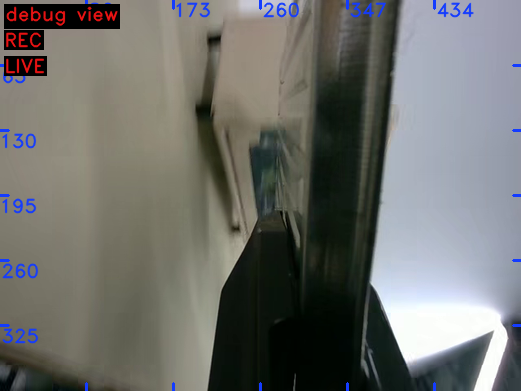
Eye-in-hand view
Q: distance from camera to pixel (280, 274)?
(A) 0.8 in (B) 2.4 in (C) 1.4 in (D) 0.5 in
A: B
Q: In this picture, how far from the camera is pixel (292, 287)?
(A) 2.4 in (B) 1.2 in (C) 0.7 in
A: A
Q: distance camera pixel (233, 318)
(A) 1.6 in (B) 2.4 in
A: B
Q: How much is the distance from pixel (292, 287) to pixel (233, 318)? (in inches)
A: 0.5 in
